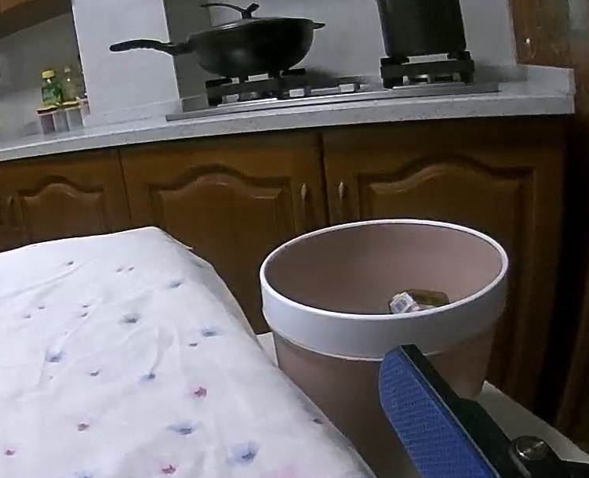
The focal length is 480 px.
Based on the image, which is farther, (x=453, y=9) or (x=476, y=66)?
(x=476, y=66)

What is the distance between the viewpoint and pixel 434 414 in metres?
0.092

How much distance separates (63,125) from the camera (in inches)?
56.25

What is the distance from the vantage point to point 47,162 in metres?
1.072

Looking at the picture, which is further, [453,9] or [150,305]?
[453,9]

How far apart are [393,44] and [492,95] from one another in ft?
1.108

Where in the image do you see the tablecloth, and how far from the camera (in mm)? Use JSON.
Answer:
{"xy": [127, 411], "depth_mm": 251}

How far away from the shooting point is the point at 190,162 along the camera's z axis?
3.109 ft

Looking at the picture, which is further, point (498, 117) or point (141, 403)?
point (498, 117)

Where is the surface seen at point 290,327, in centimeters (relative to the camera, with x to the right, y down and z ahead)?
(-0.1, 6.1, 33.1)

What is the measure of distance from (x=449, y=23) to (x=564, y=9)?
10.93 inches

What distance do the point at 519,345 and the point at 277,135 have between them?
2.041ft

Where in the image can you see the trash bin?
(383, 294)

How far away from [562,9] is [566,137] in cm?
34.8

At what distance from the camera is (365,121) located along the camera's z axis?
801mm

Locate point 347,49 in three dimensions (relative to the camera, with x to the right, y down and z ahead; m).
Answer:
(0.170, -0.527, 1.298)

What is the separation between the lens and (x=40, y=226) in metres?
1.141

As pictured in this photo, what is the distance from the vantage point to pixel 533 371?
0.865 meters

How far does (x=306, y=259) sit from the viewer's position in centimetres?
44.9
